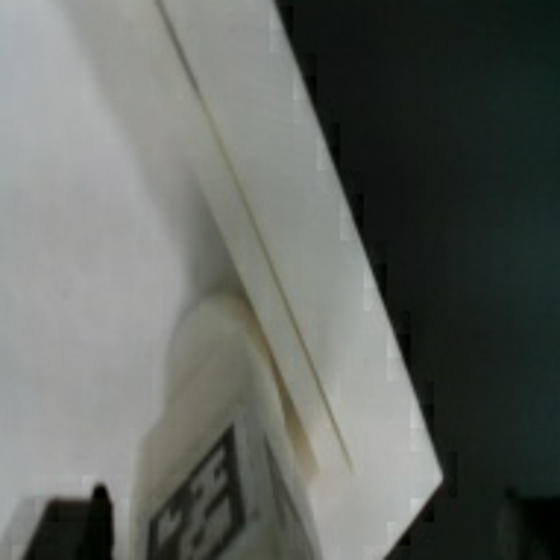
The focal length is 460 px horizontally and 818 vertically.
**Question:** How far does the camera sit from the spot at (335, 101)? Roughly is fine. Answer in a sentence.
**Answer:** I'd say 6 in.

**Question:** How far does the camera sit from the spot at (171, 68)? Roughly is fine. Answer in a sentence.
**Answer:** I'd say 4 in.

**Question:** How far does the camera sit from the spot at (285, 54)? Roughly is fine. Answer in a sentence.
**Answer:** I'd say 4 in.

